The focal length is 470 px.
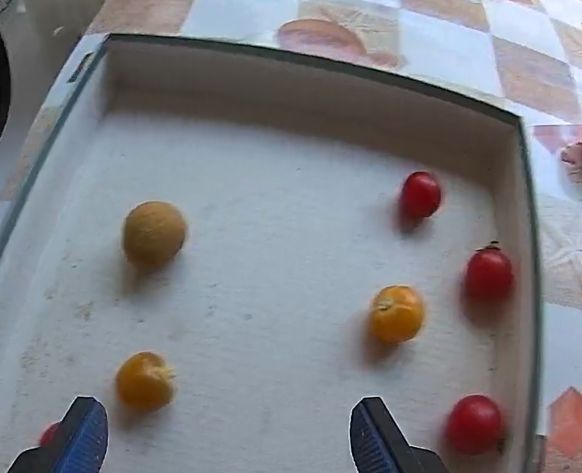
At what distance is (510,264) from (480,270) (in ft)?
0.053

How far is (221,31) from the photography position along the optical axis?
0.265 m

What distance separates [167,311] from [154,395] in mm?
39

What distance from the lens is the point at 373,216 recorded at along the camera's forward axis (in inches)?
8.34

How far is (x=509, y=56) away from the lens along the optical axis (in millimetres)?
285

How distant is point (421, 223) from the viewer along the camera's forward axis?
0.700 feet

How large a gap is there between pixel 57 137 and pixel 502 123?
0.209 meters

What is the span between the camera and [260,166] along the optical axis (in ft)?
0.714

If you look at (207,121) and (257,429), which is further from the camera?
(207,121)

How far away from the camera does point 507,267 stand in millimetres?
189

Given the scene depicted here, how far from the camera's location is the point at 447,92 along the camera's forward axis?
0.212 m

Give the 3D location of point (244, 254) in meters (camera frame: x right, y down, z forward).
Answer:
(-0.020, 0.007, 0.196)

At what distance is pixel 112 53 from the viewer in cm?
21.4

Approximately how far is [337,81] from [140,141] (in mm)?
100

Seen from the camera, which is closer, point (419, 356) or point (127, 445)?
point (127, 445)

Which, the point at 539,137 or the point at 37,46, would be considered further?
the point at 37,46

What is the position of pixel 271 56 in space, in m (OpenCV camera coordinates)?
(-0.007, -0.086, 0.214)

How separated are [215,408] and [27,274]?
0.099 m

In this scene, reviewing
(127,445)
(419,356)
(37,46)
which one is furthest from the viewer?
(37,46)

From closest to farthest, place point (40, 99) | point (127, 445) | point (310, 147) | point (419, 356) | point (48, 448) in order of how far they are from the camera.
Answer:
point (48, 448)
point (127, 445)
point (419, 356)
point (310, 147)
point (40, 99)

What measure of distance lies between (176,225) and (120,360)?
58mm

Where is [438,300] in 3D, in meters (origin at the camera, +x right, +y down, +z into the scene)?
(0.064, 0.027, 0.197)

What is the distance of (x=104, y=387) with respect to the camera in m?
0.165
